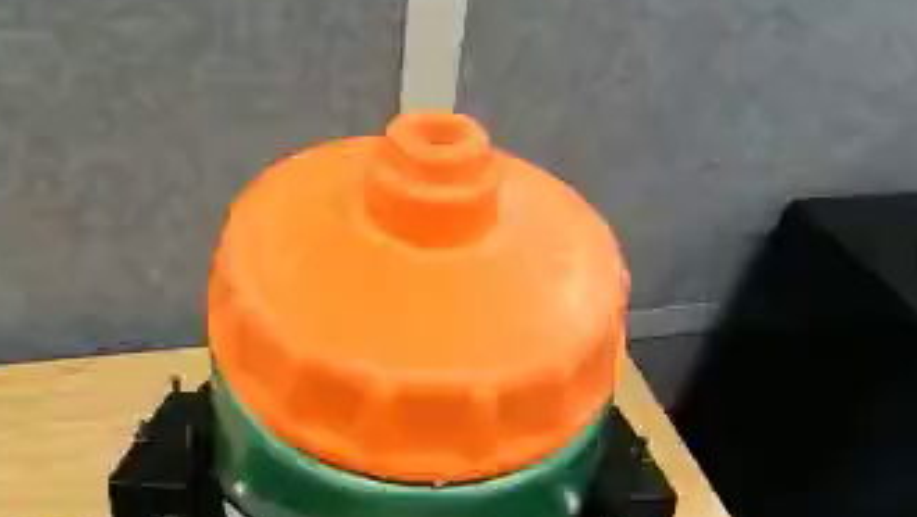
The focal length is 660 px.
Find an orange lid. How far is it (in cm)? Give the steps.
Position in the image: (415, 293)
Edge pixels: (209, 297), (626, 297)
Span in pixels = 626 - 209 = 417 px
Physical span ≈ 6.2 cm
Distance from the camera = focal length × physical span / span in pixels = 660 × 6.2 / 417 = 9.8 cm
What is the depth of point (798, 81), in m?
0.540
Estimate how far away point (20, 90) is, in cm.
42.6
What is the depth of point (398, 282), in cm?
9.1
